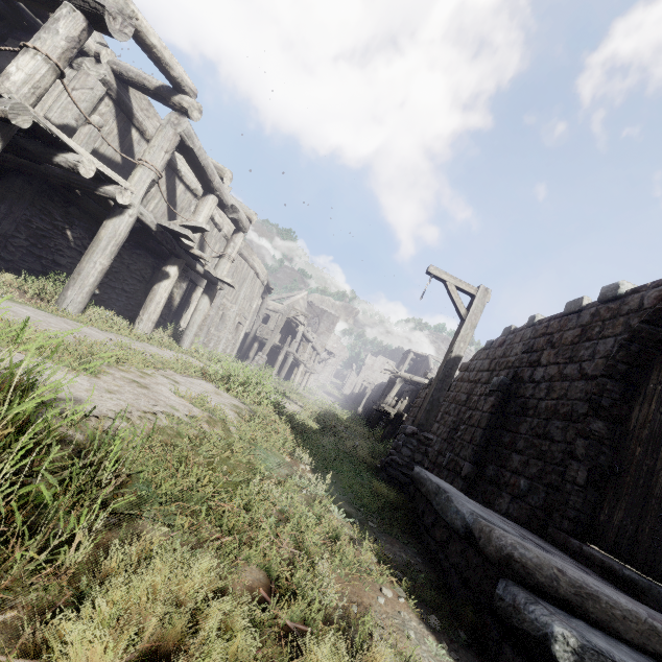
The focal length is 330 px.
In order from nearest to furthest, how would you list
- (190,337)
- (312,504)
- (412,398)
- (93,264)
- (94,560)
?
(94,560), (312,504), (93,264), (190,337), (412,398)

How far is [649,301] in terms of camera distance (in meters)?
5.63

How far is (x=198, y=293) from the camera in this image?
14.6 m

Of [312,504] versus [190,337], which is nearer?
[312,504]

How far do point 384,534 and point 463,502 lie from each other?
3.19ft

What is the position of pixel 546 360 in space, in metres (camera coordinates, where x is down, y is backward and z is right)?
(0.68, -7.63, 4.91)

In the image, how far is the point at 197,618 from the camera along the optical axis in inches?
55.2

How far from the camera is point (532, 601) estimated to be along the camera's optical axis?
225 centimetres

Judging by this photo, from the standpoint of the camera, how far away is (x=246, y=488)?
277 centimetres

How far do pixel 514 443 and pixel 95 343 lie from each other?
26.2ft

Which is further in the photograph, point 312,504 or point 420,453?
point 420,453

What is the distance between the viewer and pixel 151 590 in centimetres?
148

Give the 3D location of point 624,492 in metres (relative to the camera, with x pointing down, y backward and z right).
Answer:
(2.39, -4.96, 4.35)

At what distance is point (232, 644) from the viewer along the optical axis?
1389 mm

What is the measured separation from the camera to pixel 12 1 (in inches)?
265

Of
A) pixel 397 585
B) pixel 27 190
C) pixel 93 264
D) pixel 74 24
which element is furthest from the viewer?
pixel 27 190

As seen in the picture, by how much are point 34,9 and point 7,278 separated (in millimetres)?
5151

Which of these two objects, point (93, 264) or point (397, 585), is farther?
point (93, 264)

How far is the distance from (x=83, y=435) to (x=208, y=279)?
905 cm

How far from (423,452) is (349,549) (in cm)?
449

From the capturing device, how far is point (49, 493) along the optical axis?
1097 millimetres

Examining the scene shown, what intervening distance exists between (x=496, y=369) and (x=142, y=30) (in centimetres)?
1106

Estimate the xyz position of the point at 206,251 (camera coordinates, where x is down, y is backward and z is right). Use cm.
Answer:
(-333, -1394, -522)
